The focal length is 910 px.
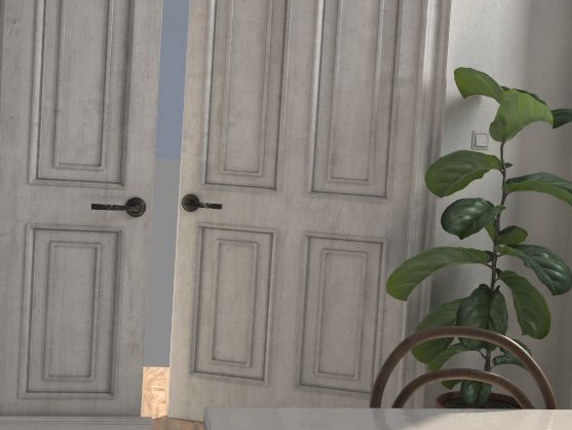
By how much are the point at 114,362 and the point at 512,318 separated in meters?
1.71

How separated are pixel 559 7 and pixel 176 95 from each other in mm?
41386

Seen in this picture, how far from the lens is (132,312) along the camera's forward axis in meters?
3.74

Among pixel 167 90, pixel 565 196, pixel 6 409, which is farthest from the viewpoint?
pixel 167 90

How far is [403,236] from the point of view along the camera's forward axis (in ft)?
12.7

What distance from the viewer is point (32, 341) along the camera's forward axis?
371 centimetres

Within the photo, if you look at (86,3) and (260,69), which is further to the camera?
(260,69)

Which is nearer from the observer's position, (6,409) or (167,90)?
(6,409)

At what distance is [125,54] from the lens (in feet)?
12.0

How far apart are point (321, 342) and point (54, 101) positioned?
152 centimetres

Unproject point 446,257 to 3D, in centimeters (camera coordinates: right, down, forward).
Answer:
(63, 17, 359)

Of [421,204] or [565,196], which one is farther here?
[421,204]

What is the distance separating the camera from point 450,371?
6.23 ft

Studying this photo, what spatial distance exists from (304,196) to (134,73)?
0.90m

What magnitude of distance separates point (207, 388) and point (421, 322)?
42.0 inches

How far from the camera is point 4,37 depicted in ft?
11.7

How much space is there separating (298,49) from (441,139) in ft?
2.40

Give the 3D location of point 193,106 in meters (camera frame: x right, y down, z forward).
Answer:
(-0.41, -0.48, 4.07)

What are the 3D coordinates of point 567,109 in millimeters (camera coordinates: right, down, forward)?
(1007, -377, 3212)

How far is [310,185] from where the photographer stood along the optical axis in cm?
397

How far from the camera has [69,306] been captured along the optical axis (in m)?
3.72

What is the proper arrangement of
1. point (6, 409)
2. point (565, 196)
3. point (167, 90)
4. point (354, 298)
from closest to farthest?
point (565, 196), point (6, 409), point (354, 298), point (167, 90)

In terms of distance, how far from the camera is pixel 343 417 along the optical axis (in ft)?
5.67
